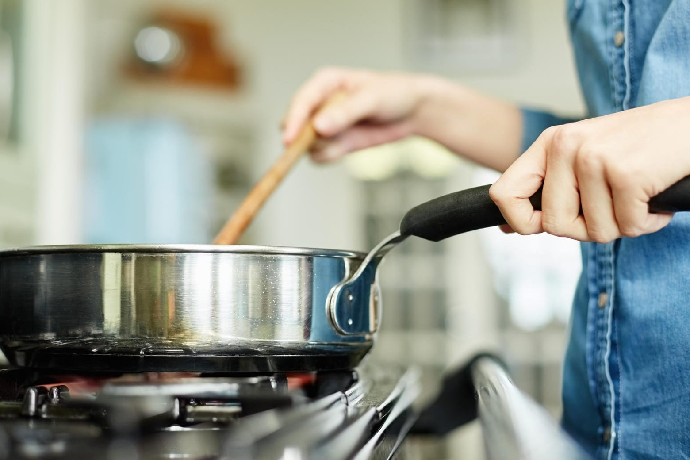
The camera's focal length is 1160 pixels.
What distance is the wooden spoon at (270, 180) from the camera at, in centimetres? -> 82.9 centimetres
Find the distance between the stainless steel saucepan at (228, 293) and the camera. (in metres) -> 0.633 metres
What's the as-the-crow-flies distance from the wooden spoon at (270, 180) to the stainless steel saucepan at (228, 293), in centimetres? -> 20.9 centimetres
